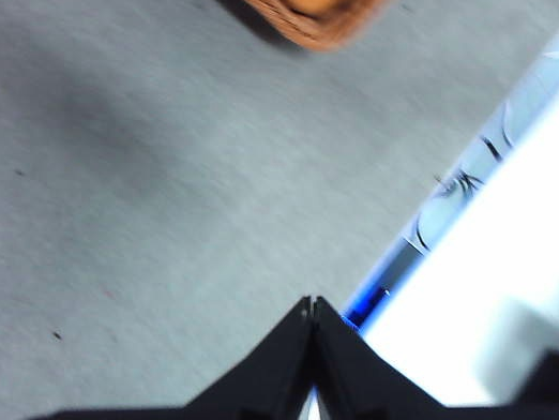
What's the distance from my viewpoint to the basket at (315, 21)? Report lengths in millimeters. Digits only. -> 370
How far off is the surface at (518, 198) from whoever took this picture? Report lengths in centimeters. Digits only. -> 41.9
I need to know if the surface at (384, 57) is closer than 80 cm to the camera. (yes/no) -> yes
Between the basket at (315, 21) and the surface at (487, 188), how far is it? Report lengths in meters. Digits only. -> 0.205
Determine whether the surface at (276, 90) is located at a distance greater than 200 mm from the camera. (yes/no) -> yes
